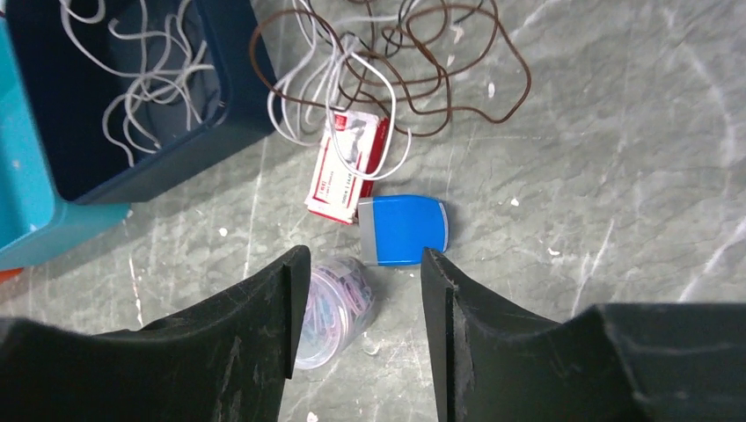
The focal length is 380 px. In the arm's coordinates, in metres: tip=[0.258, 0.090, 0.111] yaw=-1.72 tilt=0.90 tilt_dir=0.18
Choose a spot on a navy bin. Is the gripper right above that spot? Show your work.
Navy bin: pixel (73, 88)
Spot straight below the gripper: (422, 236)
Gap right in the image: about -0.307 m
Gap up in the image: about 0.117 m
Image right, in the arm's axes = (cos(yaw), sin(yaw)) = (cos(-1.72), sin(-1.72)) = (-0.149, -0.989)
Image up, in the arm's axes = (-sin(yaw), cos(yaw)) = (0.989, -0.149)
Move = gap right * image right + gap up * image up = -0.307 * (-0.149, -0.989) + 0.117 * (0.989, -0.149) = (0.161, 0.286) m
New position = tip + move = (0.258, 0.090) + (0.161, 0.286) = (0.419, 0.376) m
Distance to move = sqrt(0.161^2 + 0.286^2) = 0.328 m
Lined up (within 0.02 m)? 0.328 >= 0.02, so no
